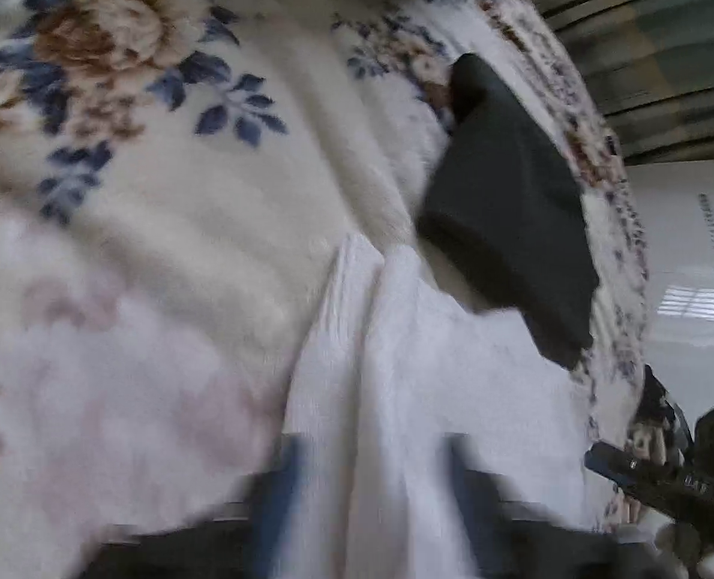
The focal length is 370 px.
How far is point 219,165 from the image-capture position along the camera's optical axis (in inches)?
6.88

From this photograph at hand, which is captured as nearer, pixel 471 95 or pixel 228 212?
pixel 228 212

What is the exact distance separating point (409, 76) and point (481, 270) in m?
0.192

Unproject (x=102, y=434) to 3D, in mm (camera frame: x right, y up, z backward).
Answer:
(-103, -53, -113)

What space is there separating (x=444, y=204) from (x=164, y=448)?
228 mm

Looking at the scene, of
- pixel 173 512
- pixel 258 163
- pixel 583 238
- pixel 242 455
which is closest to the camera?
pixel 173 512

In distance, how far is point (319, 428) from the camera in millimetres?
154

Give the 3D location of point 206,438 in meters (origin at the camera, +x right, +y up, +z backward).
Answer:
(-0.066, -0.062, -0.139)

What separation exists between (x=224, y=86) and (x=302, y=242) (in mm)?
109

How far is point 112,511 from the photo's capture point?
0.338ft

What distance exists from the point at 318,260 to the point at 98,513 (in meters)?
0.166

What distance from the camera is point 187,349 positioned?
0.481 feet

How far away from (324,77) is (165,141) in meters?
0.130

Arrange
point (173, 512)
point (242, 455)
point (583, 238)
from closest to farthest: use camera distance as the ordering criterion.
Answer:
1. point (173, 512)
2. point (242, 455)
3. point (583, 238)

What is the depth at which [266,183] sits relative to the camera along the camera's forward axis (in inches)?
7.49

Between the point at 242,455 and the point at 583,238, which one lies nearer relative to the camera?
the point at 242,455

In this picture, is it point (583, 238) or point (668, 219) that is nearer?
point (583, 238)

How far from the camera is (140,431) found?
0.403 ft

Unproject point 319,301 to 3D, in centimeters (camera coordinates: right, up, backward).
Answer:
(-2.0, -0.6, -19.5)

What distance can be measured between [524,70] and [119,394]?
683mm

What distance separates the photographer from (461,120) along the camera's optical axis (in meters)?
0.326

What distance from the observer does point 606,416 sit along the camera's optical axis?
493 mm

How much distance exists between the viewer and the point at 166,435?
12.9 centimetres
